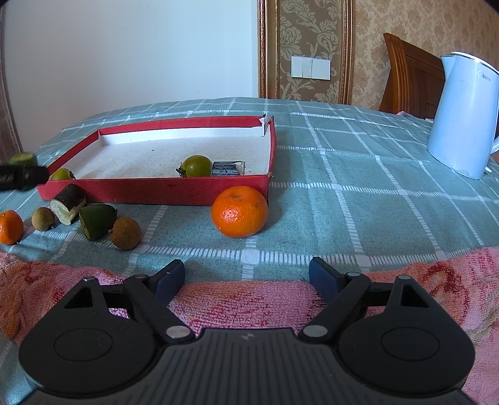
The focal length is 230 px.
Prompt: With pixel x increasing to the right, is the green wedge's x-coordinate minus the image centre's x negative or positive?
[1] positive [2] negative
Response: [2]

Prompt: Which direction should a lid resting on the green wedge be shifted in the image to cover the green tomato seen at (196, 166) instead, right or left?
[1] left [2] right
Response: [2]

Prompt: Hit the dark-skinned chunk from its right side, as seen in the image: would it move toward the picture's middle?
[1] yes [2] no
Response: [2]

Prompt: Cutting the photo along a vertical line between the dark-skinned chunk and the large orange seen at (239, 211), which half, right or left, would the dark-skinned chunk end up in?
[1] left [2] right
Response: [1]

